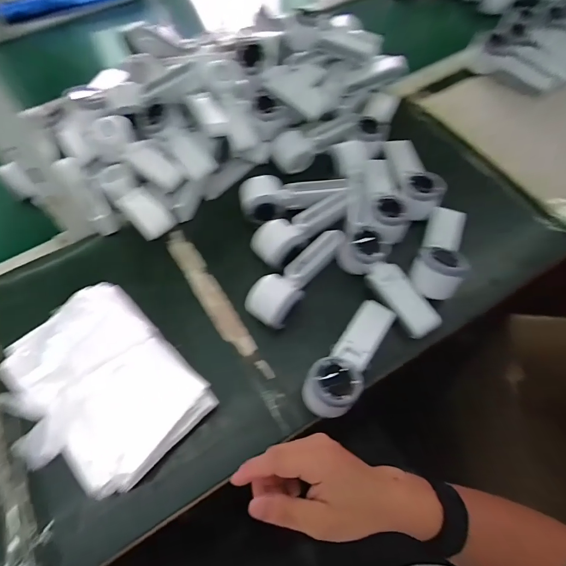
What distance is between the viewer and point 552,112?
0.713m

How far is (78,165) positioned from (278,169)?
1.067 feet

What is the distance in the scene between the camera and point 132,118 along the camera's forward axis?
0.577 m

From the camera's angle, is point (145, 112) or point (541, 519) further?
point (145, 112)

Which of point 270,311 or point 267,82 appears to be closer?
point 270,311

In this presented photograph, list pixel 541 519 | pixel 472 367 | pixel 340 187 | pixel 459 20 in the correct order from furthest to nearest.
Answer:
pixel 459 20, pixel 472 367, pixel 340 187, pixel 541 519

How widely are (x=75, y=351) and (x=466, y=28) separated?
3.632 ft

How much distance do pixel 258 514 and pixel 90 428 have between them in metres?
0.216

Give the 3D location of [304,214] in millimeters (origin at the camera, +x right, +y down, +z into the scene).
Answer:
(30, -100, 543)

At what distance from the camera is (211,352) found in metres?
0.479

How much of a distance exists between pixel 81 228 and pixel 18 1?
734mm

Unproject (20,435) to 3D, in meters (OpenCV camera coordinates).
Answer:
(-0.317, 0.184, 0.420)

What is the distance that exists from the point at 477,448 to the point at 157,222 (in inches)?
35.61

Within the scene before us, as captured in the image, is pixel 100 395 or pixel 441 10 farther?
pixel 441 10

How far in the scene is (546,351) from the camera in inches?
27.04

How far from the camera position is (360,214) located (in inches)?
21.95

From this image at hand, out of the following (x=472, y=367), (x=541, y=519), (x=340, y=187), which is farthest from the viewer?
(x=472, y=367)

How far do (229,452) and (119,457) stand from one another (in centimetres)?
12.4

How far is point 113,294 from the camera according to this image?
0.486 m

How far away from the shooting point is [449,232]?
559 millimetres

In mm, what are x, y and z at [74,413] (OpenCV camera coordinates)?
(-229, 143, 385)

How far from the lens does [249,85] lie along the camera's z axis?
24.13 inches

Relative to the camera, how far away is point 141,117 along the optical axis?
578 millimetres
